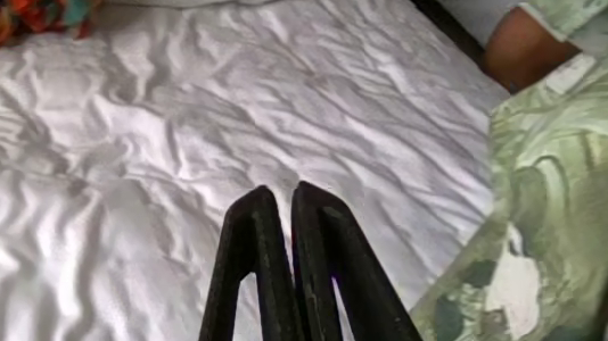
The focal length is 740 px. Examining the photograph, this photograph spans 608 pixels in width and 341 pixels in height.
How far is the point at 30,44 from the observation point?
900 mm

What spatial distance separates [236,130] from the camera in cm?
87.5

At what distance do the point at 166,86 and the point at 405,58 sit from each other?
389mm

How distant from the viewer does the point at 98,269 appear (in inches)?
25.16

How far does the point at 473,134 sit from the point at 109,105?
18.69 inches

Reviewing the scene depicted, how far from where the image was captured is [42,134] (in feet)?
2.542

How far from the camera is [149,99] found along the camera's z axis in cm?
88.1

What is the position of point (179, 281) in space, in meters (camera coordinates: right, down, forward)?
(-0.116, 0.102, 0.659)

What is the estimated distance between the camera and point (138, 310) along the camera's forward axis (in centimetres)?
61.6

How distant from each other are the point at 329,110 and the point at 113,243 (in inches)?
15.06

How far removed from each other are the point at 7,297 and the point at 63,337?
6.3cm

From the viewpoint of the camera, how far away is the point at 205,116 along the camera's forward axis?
873 millimetres

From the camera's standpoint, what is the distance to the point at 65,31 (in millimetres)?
942

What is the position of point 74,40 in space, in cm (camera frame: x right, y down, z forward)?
(-30.0, -16.8, 93.8)

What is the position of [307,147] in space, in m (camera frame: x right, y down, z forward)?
(0.001, -0.026, 0.882)

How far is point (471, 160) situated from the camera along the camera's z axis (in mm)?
943
